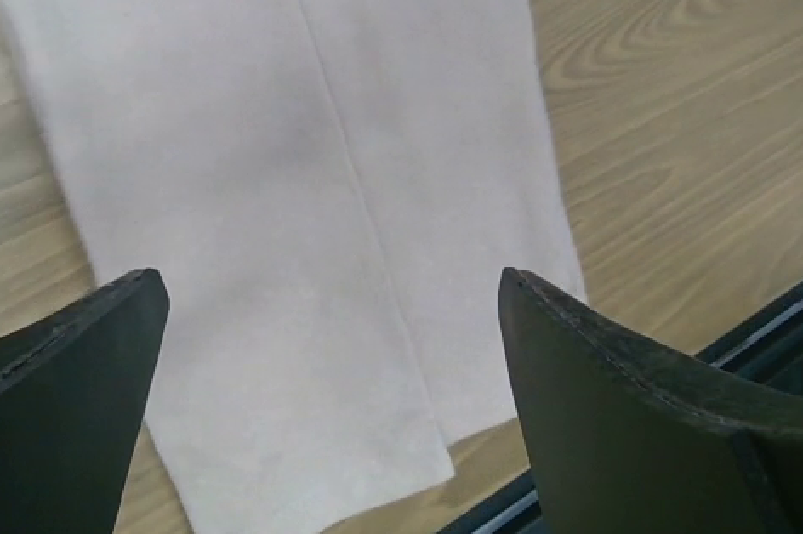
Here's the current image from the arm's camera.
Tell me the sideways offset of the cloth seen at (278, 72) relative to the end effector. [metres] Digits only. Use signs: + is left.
+0.026
